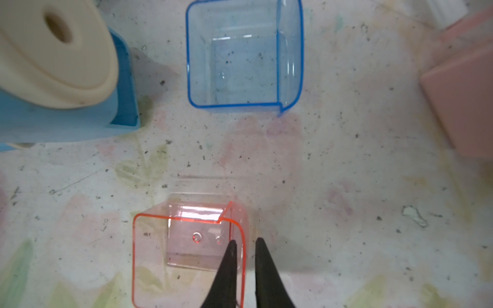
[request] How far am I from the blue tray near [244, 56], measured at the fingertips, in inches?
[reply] 4in
